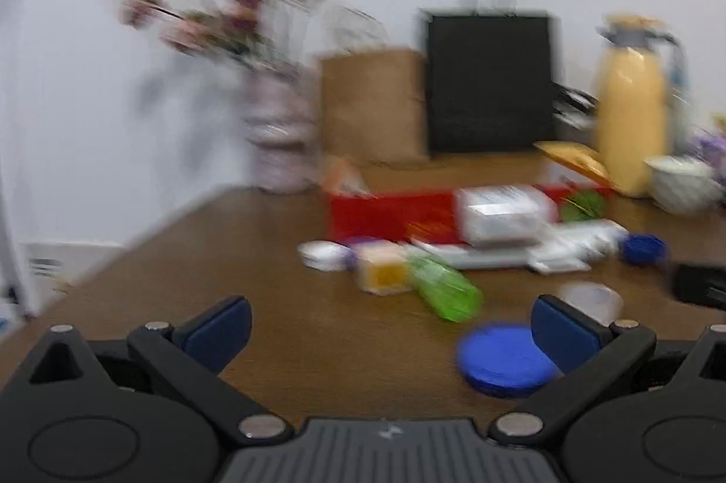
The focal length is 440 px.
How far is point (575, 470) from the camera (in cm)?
4.7
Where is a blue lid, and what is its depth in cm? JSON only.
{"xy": [500, 362], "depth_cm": 25.4}
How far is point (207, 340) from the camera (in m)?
0.109
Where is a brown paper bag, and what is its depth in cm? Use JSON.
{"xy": [370, 91], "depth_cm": 81.8}
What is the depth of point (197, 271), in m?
0.441
